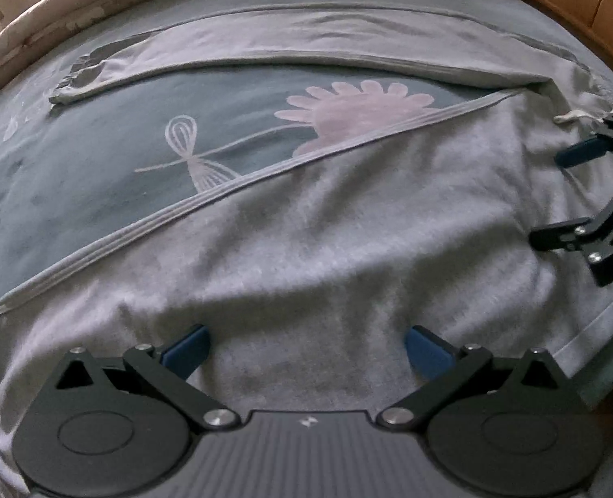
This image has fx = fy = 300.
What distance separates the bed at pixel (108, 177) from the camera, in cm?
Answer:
approximately 19.4cm
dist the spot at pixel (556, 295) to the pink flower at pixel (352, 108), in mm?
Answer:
approximately 196mm
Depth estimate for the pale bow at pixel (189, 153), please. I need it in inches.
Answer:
approximately 7.8in
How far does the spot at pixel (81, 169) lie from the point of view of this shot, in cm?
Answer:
approximately 20.2cm
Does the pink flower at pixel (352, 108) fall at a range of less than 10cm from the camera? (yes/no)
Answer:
no
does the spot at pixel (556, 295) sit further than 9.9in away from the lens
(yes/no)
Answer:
no
